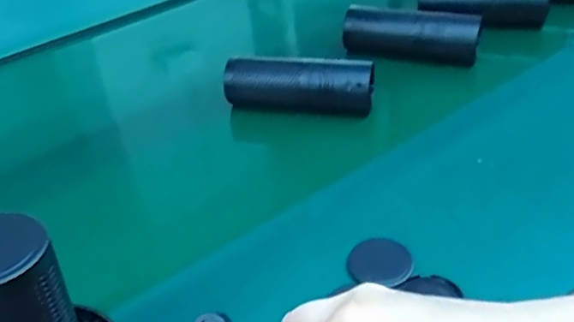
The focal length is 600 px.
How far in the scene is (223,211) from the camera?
97.40 inches

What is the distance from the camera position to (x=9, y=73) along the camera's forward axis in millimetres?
1982

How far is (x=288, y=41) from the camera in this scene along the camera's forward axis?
230.3 centimetres

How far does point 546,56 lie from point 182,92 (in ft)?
5.611

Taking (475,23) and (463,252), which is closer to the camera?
(475,23)

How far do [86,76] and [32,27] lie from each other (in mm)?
241

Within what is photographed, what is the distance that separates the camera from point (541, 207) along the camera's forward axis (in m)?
0.990

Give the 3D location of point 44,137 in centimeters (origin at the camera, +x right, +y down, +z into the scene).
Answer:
(-86.1, -8.4, 214.9)

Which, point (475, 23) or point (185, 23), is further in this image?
point (185, 23)

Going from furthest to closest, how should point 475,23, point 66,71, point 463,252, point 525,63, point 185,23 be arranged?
point 185,23 → point 66,71 → point 463,252 → point 525,63 → point 475,23

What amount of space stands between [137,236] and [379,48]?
1.840m

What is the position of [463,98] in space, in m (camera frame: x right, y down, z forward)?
(0.235, -0.083, 0.805)

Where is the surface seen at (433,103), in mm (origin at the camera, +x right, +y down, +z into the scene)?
(194, -77, 800)

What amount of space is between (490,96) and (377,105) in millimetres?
162

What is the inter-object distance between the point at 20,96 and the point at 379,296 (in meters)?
2.024

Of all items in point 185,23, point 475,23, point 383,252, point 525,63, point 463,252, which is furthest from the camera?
point 185,23

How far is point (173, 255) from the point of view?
2514mm

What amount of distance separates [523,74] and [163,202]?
177.3 centimetres

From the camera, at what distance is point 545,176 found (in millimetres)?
952

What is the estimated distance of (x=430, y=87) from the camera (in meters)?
0.783

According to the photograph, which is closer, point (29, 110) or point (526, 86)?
point (526, 86)

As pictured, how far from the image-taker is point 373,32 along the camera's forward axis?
0.731m

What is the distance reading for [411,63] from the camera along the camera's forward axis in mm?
755
